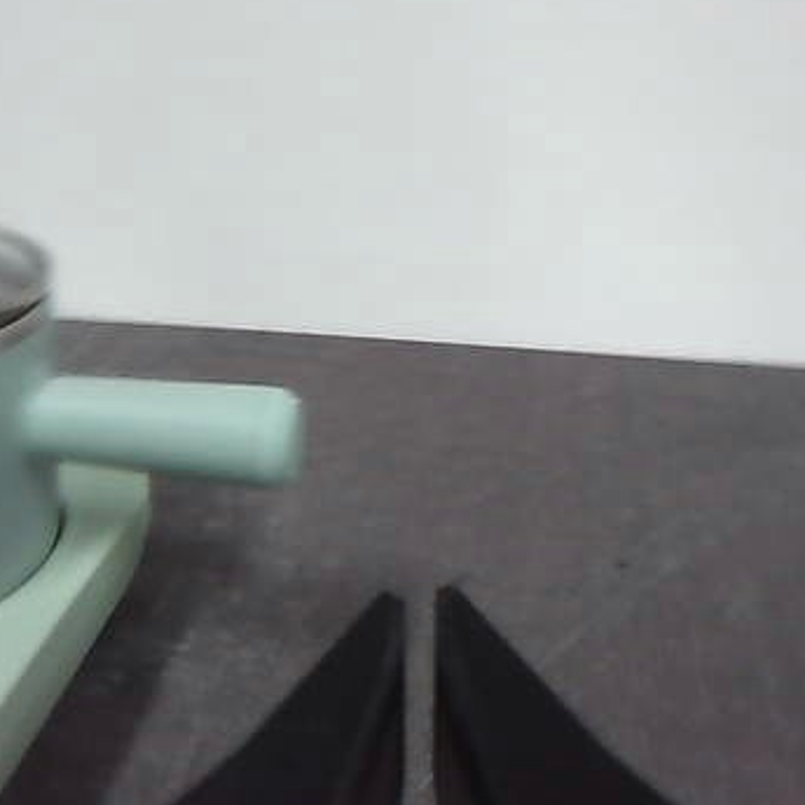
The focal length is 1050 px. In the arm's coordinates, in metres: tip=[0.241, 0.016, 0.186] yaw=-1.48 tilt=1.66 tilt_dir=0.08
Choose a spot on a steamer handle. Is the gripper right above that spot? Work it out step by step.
Steamer handle: at (162, 429)
Where the gripper would land: below the image
Gap right in the image ≈ -0.076 m
Gap up in the image ≈ 0.190 m
Image right, in the arm's axes = (cos(yaw), sin(yaw)) = (cos(-1.48), sin(-1.48)) = (0.091, -0.996)
Image up, in the arm's axes = (-sin(yaw), cos(yaw)) = (0.996, 0.091)
Move = gap right × image right + gap up × image up = -0.076 × (0.091, -0.996) + 0.190 × (0.996, 0.091) = (0.182, 0.093) m
Target = tip + move = (0.241, 0.016) + (0.182, 0.093) = (0.423, 0.109) m
Length of the move = √(0.182² + 0.093²) = 0.204 m
Lined up (within 0.02 m)? 0.204 ≥ 0.02, so no
